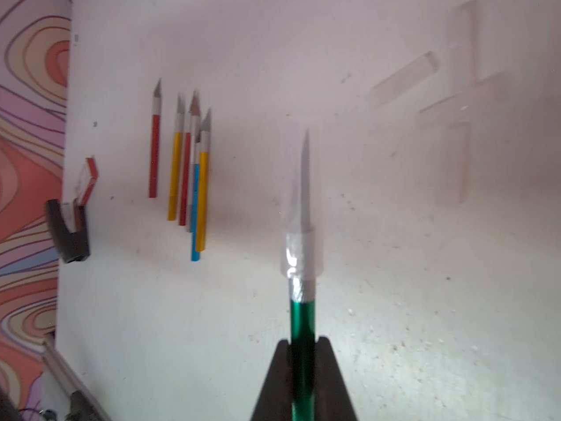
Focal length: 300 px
(1) How far are the tips of the gripper jaws from the translucent whitish protective cap at (x=301, y=159), in inches? Use a full sentence.
Solution: The gap between the jaw tips and the translucent whitish protective cap at (x=301, y=159) is about 6 inches.
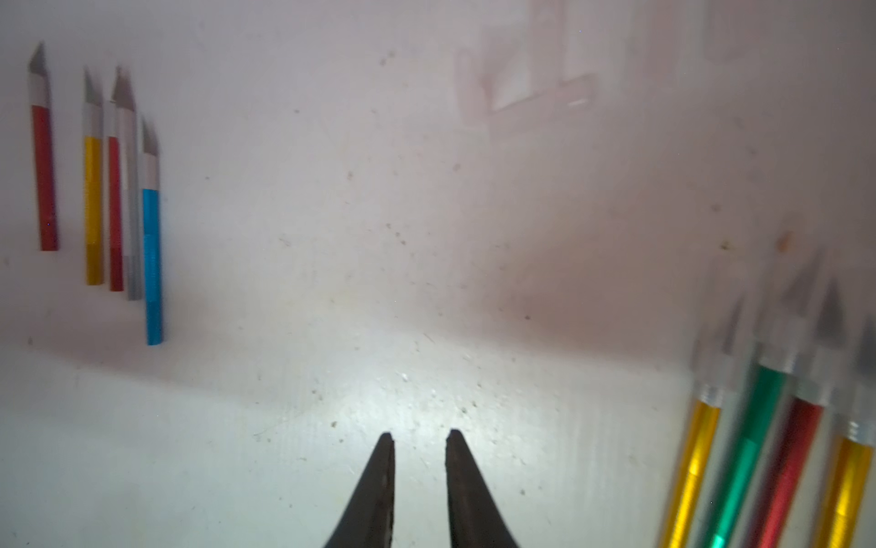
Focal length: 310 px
(2) How far are the tips of the gripper jaws from the translucent whitish protective cap at (x=722, y=350), in inches? Use a full sentence.
Solution: The gap between the jaw tips and the translucent whitish protective cap at (x=722, y=350) is about 5 inches.
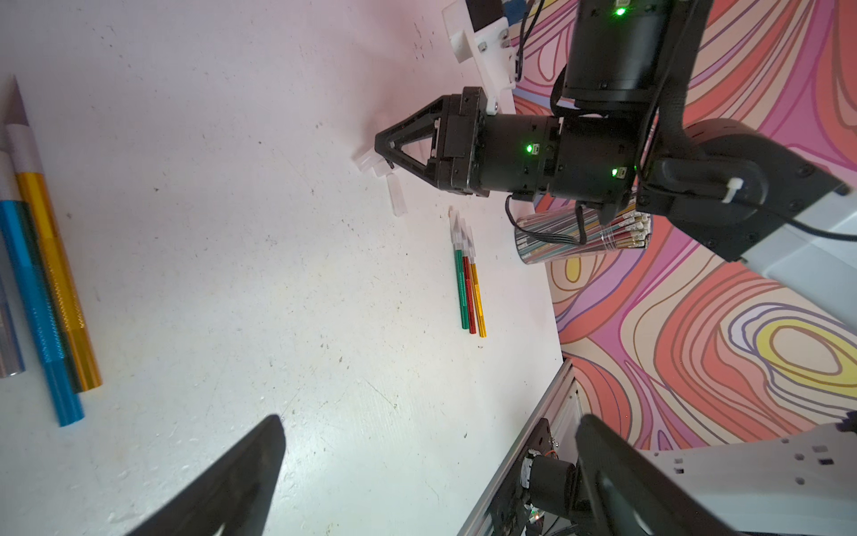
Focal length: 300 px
(3) How far are the tips of the gripper jaws from the green handle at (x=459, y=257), in inches? Use a full sentence.
Solution: The gap between the jaw tips and the green handle is about 12 inches.
